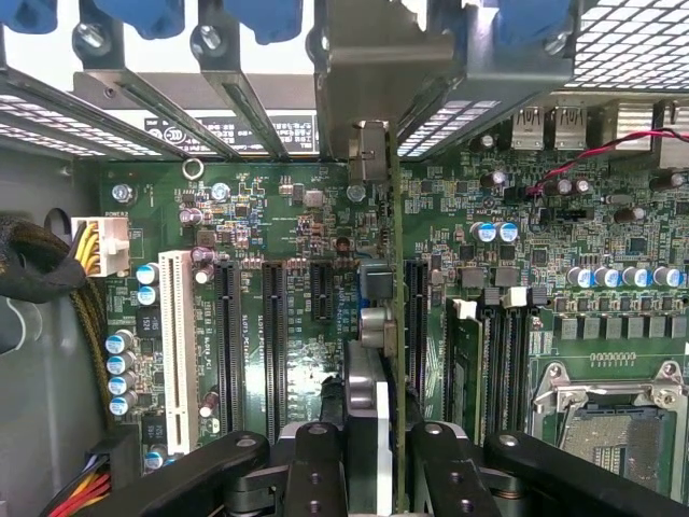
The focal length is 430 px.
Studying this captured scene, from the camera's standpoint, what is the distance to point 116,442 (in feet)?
0.576

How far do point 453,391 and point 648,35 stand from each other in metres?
0.144

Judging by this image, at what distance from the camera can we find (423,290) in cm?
18.2

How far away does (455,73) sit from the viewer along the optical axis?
7.9 centimetres

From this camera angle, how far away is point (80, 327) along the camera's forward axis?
0.582 ft

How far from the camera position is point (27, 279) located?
0.413 ft

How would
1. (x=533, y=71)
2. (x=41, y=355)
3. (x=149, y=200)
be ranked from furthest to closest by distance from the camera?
(x=149, y=200) → (x=41, y=355) → (x=533, y=71)

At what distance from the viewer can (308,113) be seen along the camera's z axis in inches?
4.47

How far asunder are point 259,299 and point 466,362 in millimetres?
92

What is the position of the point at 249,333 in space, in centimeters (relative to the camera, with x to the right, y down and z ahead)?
(-4.2, 3.1, 18.8)

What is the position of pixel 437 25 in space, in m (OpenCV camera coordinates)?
(0.017, -0.042, 0.074)

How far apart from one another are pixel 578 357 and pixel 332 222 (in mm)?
130

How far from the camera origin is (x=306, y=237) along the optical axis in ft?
0.610

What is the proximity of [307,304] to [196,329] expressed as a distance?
0.050 meters

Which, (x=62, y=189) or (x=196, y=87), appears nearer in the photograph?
(x=196, y=87)

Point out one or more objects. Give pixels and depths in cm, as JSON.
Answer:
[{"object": "motherboard", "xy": [291, 215], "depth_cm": 18.5}, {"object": "memory stick", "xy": [464, 361], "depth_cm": 17.8}]

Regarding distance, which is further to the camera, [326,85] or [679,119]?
[679,119]

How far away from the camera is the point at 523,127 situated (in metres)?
0.170
